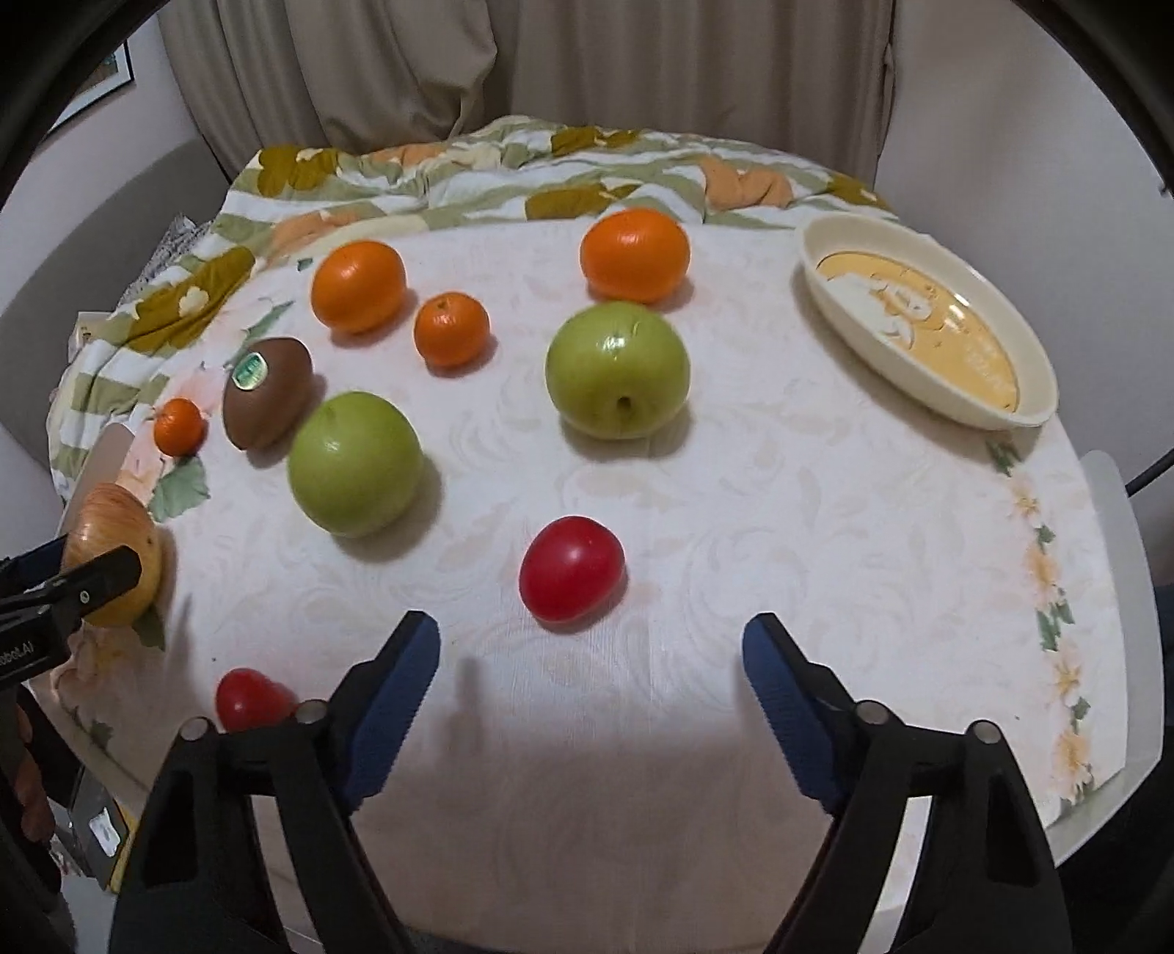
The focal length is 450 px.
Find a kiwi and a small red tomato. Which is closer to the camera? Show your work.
Kiwi: pixel (271, 382), depth ≈ 16.9 cm
Small red tomato: pixel (572, 564), depth ≈ 13.3 cm
Comparison: 13.3 < 16.9
Closer: small red tomato
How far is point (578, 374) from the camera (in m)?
0.150
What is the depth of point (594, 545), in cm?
13.6
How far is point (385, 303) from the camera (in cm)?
21.4
